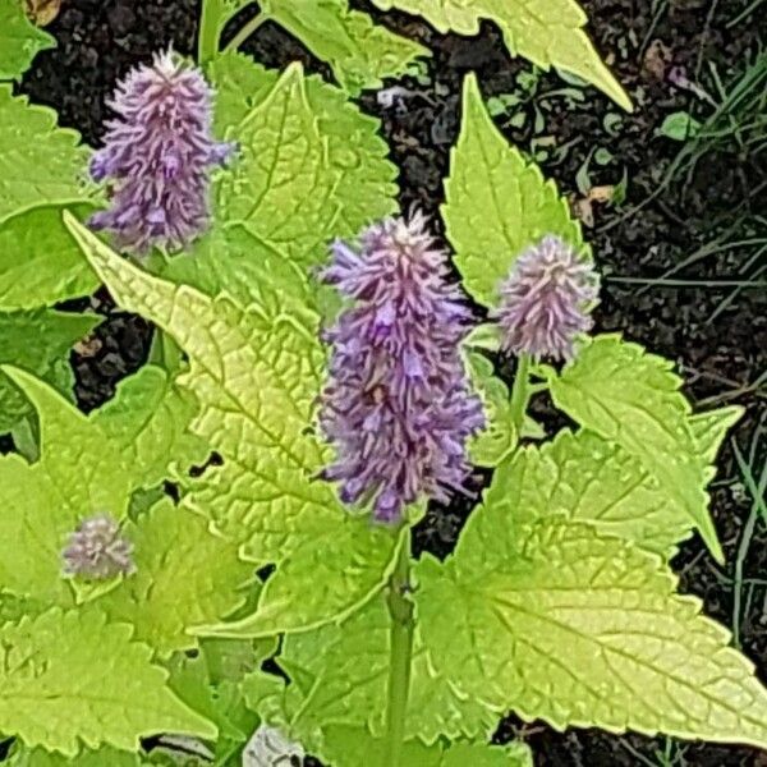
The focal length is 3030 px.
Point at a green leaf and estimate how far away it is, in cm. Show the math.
Location: (260, 448)
Edge pixels: (76, 221), (340, 612)
Span in the image = √((340 - 76)² + (612 - 221)²) = 472 px
True span ≈ 9.0 cm
Depth = focal length · true span / span in the image = 3030 · 9.0 / 472 = 57.8 cm
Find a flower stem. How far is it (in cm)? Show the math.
Location: (520, 391)
Edge pixels: (517, 433), (524, 354)
Span in the image = √((524 - 517)² + (433 - 354)²) = 79 px
True span ≈ 1.7 cm
Depth = focal length · true span / span in the image = 3030 · 1.7 / 79 = 65.2 cm
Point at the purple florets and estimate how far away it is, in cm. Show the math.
Location: (396, 372)
Edge pixels: (394, 219), (399, 518)
Span in the image = √((399 - 394)² + (518 - 219)²) = 299 px
True span ≈ 5.5 cm
Depth = focal length · true span / span in the image = 3030 · 5.5 / 299 = 55.7 cm
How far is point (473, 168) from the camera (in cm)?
66.4
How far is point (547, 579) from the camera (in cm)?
58.8
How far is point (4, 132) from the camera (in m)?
0.76
